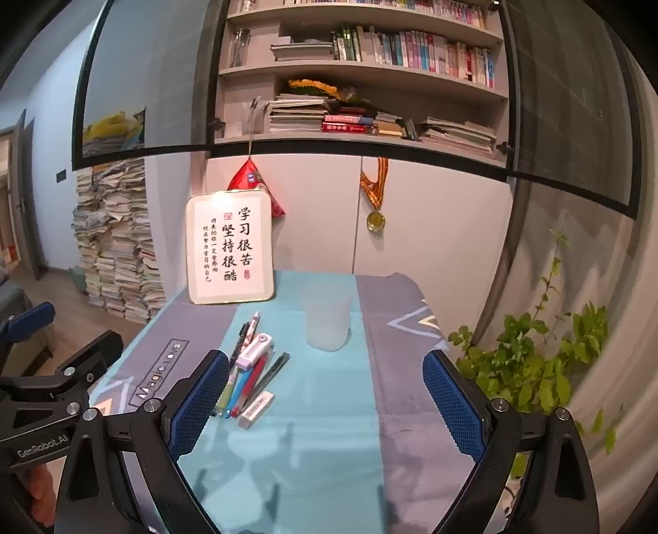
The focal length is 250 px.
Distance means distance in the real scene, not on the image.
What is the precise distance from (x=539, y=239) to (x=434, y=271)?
0.411m

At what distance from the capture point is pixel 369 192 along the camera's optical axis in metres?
0.719

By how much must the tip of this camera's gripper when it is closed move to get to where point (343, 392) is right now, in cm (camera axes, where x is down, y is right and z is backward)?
(12.2, 2.2, -20.2)

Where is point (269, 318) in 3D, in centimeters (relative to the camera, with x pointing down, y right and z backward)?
(7.4, -11.1, -47.9)

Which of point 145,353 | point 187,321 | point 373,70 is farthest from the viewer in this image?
point 373,70

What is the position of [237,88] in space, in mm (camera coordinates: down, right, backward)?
(-690, -323, -672)

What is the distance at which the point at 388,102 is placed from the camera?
0.801 m

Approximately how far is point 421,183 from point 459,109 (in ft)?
1.602

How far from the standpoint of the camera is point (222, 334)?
1.390 feet

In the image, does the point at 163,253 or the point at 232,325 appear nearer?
the point at 232,325

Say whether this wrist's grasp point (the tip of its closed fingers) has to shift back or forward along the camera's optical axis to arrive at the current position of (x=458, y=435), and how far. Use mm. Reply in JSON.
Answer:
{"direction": "back", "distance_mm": 58}

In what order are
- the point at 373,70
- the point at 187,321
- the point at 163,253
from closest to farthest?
the point at 187,321, the point at 373,70, the point at 163,253

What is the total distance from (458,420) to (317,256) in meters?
0.788

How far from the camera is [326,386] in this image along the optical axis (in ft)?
1.117

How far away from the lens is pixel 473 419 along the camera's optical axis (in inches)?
2.54

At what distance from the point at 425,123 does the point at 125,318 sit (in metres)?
1.793

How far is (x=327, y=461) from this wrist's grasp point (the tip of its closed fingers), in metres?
0.198

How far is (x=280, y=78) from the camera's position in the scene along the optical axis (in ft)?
2.245

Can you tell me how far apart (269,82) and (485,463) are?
0.989 meters

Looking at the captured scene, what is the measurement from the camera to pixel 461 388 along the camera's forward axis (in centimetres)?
7.9

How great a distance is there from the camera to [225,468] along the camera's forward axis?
0.208m

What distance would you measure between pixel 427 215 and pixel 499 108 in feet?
1.759

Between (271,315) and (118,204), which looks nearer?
(271,315)

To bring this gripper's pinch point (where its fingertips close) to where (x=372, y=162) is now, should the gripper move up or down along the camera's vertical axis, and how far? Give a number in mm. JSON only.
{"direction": "up", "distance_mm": 387}

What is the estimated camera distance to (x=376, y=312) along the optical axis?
515 millimetres

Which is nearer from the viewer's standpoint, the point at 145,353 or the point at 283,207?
the point at 145,353

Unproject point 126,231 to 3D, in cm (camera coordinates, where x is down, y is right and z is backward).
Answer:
(-23.4, -95.9, -91.0)
